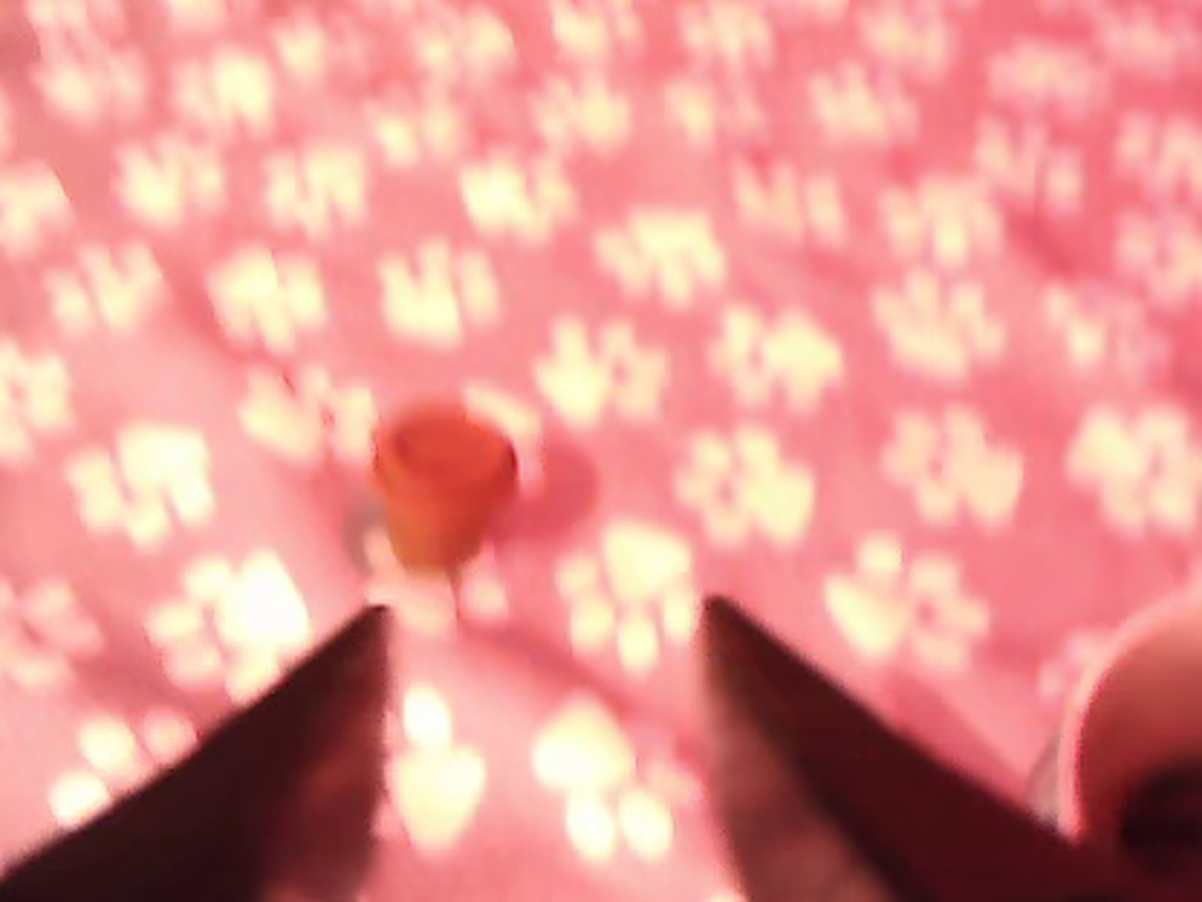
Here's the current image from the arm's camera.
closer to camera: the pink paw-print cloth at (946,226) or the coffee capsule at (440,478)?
coffee capsule
